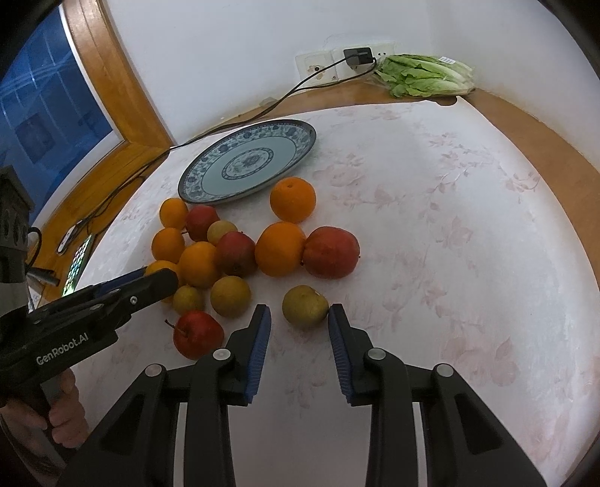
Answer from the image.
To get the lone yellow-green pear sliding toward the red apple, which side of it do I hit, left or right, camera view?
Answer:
right
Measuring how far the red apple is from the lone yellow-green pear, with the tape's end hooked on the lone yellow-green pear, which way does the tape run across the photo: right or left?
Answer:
left
